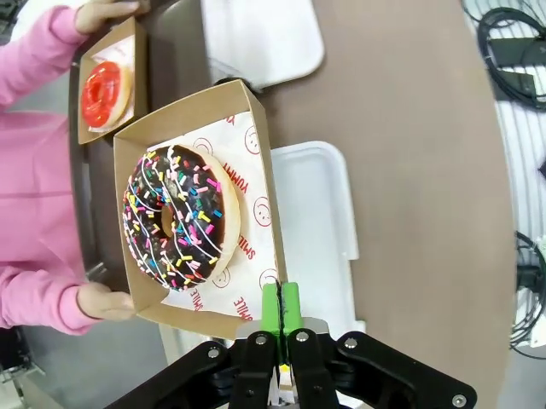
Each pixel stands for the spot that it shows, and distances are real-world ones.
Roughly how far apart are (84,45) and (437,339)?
0.727 meters

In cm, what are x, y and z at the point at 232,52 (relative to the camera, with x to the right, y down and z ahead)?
(-7.3, -28.3, 50.9)

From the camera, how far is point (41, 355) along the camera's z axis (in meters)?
2.799

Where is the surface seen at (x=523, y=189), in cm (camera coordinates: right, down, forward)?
(49.0, -3.7, 46.2)

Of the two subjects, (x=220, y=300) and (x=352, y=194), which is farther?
(x=352, y=194)

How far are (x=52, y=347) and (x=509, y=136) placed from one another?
4015mm

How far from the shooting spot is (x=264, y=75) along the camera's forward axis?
469 mm

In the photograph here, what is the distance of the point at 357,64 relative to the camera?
1.424ft

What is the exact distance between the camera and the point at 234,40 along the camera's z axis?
1.659 feet

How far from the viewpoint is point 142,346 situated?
192.1 centimetres

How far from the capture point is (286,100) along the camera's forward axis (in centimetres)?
48.2

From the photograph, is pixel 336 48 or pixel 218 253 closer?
pixel 218 253

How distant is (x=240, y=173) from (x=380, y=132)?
313 mm

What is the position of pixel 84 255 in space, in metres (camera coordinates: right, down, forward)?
(-0.282, 0.070, 0.403)

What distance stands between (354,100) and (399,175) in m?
0.134

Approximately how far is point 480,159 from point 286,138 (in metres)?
0.305

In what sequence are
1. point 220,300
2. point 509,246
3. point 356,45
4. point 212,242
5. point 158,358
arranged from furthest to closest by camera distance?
point 158,358 > point 356,45 > point 509,246 > point 220,300 > point 212,242

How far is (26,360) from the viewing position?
2993 mm

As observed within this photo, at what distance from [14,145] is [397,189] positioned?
0.691 meters

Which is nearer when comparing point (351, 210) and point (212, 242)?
point (212, 242)

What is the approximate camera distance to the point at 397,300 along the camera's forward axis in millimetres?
436

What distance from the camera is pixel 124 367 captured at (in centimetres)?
204.9

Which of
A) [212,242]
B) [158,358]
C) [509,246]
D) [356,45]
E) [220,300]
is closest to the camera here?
[212,242]
